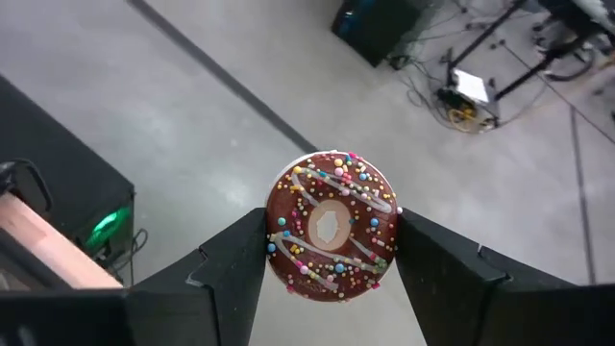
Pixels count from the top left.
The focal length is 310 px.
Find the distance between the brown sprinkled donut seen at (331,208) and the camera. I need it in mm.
approx. 98 mm
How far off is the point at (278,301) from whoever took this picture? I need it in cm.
approx. 122.4 cm
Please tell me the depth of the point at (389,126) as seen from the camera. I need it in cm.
approx. 201.2 cm
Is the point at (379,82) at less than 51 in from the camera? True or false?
false
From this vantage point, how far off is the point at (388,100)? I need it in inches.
approx. 84.2 in
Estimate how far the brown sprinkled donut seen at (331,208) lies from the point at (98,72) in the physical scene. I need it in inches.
approx. 64.0 in
